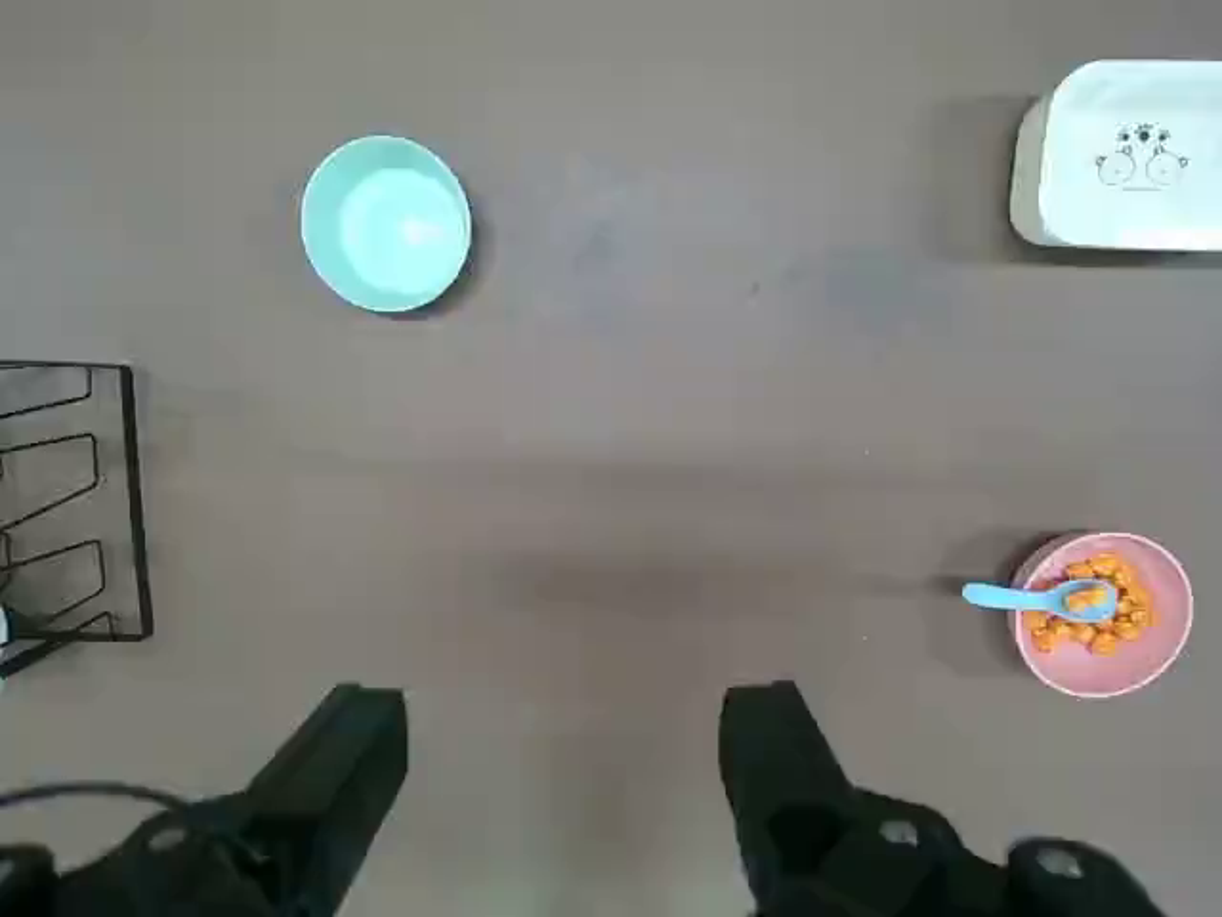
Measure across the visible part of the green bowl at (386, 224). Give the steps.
Real size ~ 12.1 cm
Edges: (385, 136), (385, 312)
Apparent size = 312 - 136 = 176 px
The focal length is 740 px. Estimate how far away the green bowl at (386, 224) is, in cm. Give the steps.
Depth = focal length * real size / apparent size = 740 * 12.1 / 176 = 50.9 cm
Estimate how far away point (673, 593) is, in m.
0.62
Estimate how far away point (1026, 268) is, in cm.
57.0
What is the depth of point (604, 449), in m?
0.59
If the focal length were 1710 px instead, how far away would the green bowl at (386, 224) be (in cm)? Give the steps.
Depth = focal length * real size / apparent size = 1710 * 12.1 / 176 = 117.6 cm
